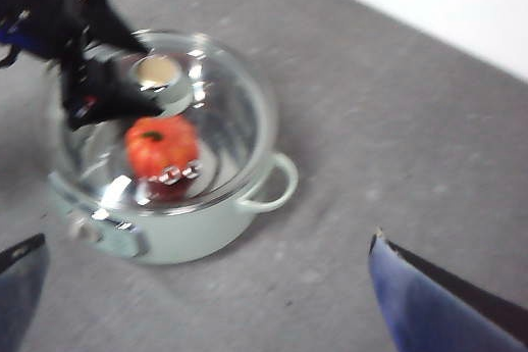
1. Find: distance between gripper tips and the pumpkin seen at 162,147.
Around 35.3 cm
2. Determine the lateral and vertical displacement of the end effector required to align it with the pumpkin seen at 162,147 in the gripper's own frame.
Left: 5.0 cm / down: 9.2 cm
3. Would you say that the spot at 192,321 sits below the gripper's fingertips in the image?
Yes
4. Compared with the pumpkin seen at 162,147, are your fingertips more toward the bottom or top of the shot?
Bottom
